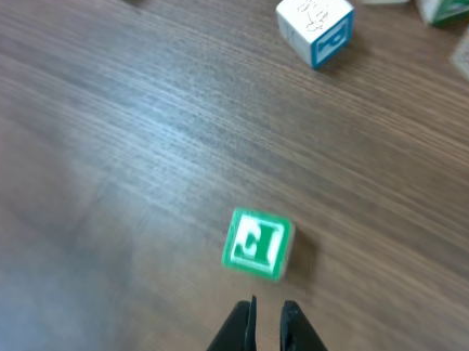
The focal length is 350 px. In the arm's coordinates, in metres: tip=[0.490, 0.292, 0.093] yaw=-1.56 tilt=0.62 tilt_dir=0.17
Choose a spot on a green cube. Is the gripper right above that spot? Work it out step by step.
Green cube: pixel (262, 232)
Going straight down, the gripper lands at: (288, 285)
Gap right in the image ≈ -0.011 m
Gap up in the image ≈ 0.028 m
Image right, in the arm's axes = (cos(yaw), sin(yaw)) = (cos(-1.56), sin(-1.56)) = (0.011, -1.000)
Image up, in the arm's axes = (-sin(yaw), cos(yaw)) = (1.000, 0.011)
Move = gap right × image right + gap up × image up = -0.011 × (0.011, -1.000) + 0.028 × (1.000, 0.011) = (0.028, 0.011) m
Goal = tip + move = (0.490, 0.292) + (0.028, 0.011) = (0.518, 0.303) m
Length of the move = √(0.028² + 0.011²) = 0.030 m
Lined up (within 0.02 m)? 0.030 ≥ 0.02, so no
